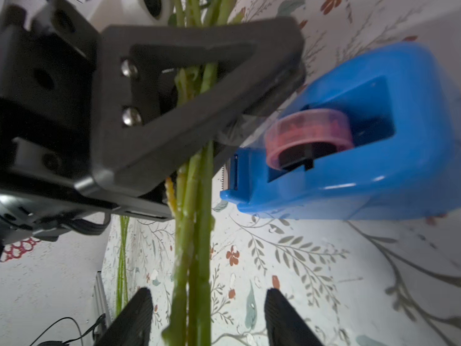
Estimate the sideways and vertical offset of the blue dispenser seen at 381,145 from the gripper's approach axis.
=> 5.8 centimeters right, 6.7 centimeters up
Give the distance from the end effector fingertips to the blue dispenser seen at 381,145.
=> about 8.9 centimeters
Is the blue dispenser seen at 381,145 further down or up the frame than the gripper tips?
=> up
